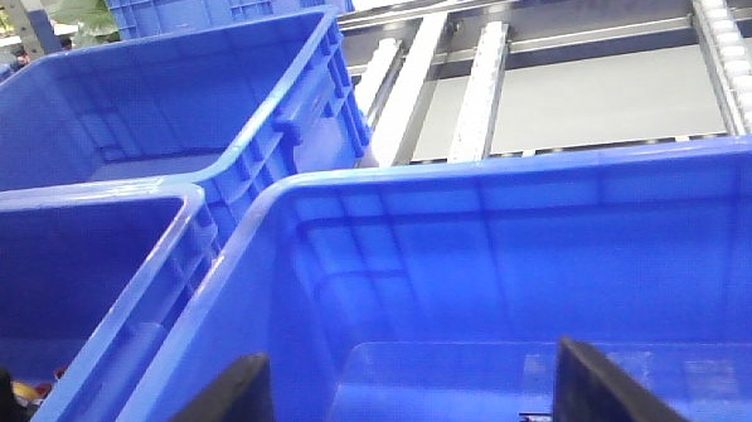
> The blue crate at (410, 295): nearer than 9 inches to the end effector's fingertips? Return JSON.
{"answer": false}
